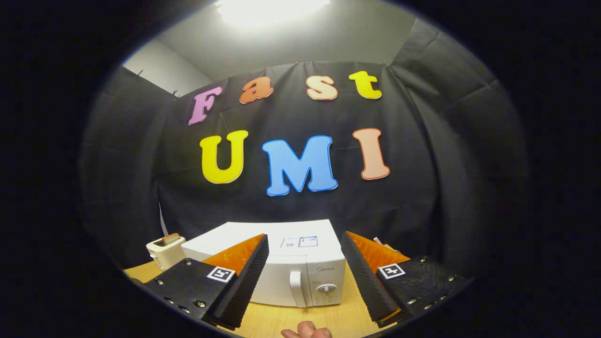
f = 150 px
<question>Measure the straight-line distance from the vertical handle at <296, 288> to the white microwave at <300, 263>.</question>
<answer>7.4 centimetres.</answer>
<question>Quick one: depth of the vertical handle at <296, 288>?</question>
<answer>22.1 centimetres.</answer>
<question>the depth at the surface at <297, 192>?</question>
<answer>67.1 centimetres.</answer>
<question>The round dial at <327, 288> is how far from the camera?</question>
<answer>22.7 centimetres.</answer>
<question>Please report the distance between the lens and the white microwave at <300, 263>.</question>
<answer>23.6 centimetres.</answer>
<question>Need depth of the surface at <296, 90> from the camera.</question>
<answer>73.8 centimetres.</answer>
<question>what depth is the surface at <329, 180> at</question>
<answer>66.5 centimetres.</answer>
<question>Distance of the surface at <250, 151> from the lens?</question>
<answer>71.1 centimetres.</answer>
